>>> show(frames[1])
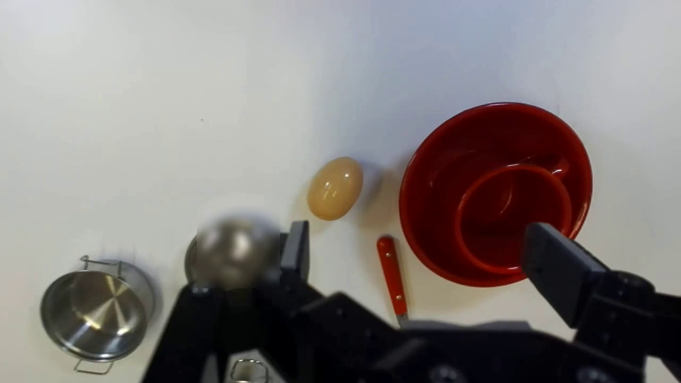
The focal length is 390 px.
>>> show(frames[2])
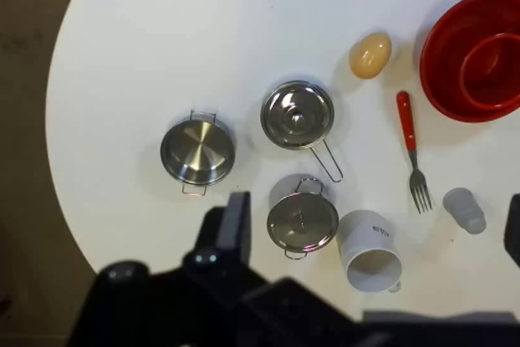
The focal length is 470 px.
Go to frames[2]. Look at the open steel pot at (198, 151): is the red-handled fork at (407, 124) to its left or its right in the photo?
right

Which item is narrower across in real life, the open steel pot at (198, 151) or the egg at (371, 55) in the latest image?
the egg

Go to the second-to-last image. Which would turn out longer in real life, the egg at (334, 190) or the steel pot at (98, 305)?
the steel pot

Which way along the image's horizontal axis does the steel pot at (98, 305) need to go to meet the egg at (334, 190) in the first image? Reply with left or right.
right

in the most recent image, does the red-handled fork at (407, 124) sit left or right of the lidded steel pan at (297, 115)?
right

